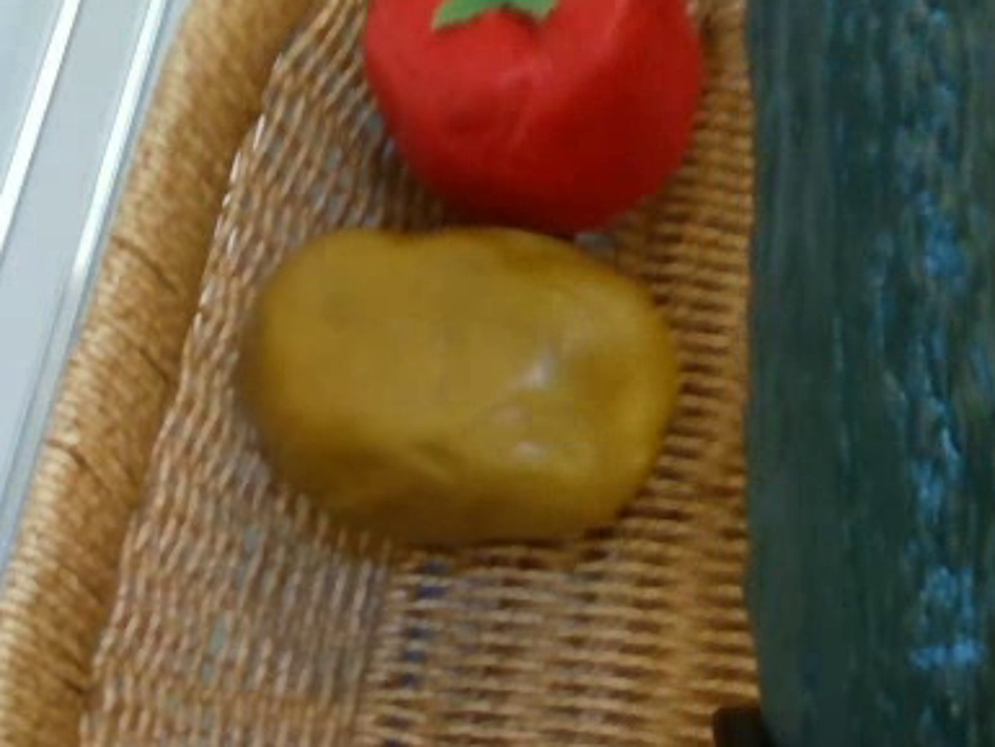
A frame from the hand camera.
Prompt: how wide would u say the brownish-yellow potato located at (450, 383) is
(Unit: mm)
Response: 62

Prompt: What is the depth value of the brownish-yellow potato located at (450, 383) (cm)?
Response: 29.8

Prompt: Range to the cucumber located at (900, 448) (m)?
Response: 0.152

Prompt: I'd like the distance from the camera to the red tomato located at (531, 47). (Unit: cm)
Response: 30.9

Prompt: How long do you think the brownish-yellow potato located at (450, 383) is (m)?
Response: 0.087

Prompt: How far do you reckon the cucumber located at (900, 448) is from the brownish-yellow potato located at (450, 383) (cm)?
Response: 15.8

